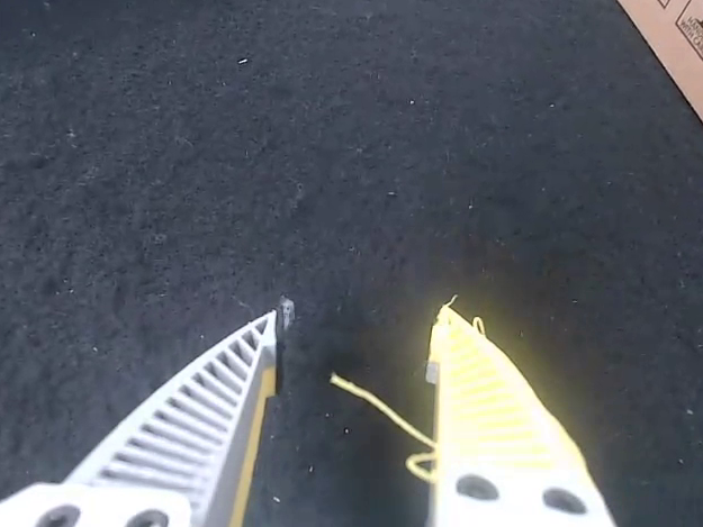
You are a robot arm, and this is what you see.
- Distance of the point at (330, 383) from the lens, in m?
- Roughly 0.155 m
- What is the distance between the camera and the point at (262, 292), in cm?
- Roughly 16.7 cm
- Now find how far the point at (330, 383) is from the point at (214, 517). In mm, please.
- Roughly 84 mm
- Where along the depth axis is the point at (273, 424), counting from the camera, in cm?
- Roughly 15.1 cm
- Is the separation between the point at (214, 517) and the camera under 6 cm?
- No
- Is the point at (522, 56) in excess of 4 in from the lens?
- Yes
